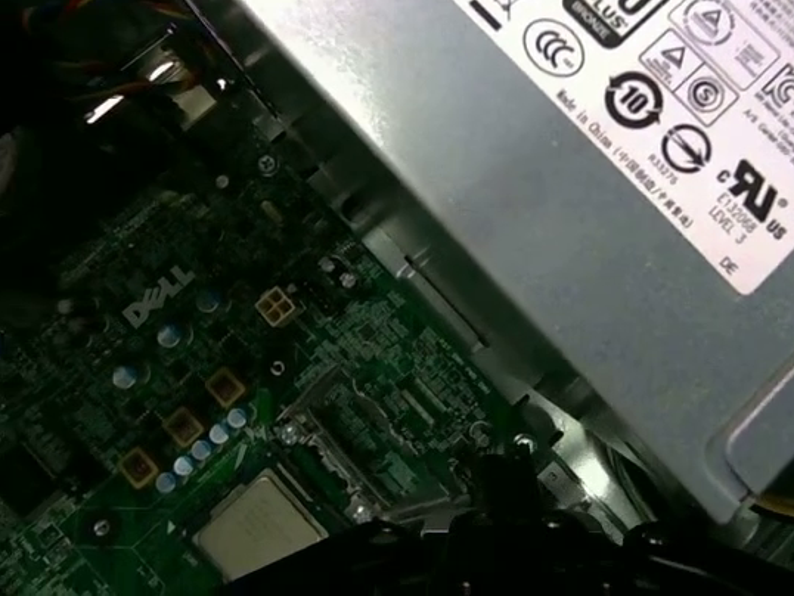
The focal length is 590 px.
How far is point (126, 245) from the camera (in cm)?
20.1
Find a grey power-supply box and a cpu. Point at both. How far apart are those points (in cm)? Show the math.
Grey power-supply box: pixel (589, 183), depth ~ 6.6 cm
Cpu: pixel (261, 527), depth ~ 18.6 cm
Offset in the image plane ~ 12.6 cm
Depth offset = 18.6 - 6.6 = 12.0 cm
Straight-line distance = sqrt(offset in the image plane**2 + depth offset**2) = sqrt(12.6**2 + 12.0**2) = 17.4 cm
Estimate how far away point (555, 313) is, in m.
0.06
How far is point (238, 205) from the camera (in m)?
0.20
